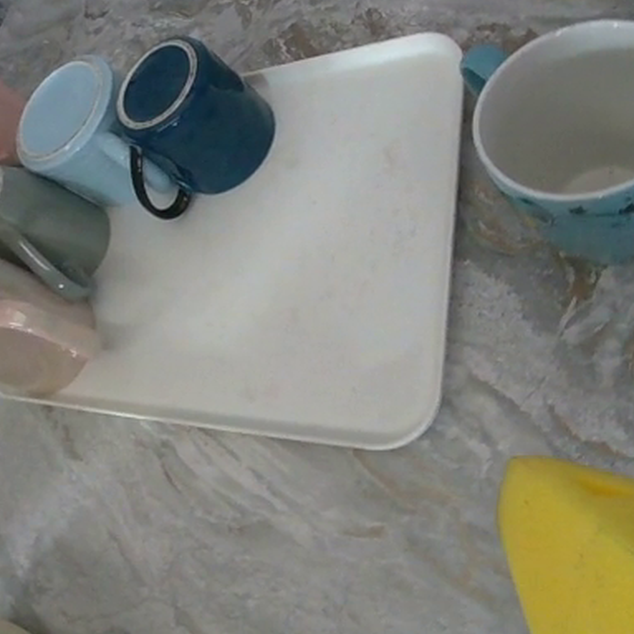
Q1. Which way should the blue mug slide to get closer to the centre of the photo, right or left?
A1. left

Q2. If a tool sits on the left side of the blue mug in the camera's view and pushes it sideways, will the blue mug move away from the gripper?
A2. yes

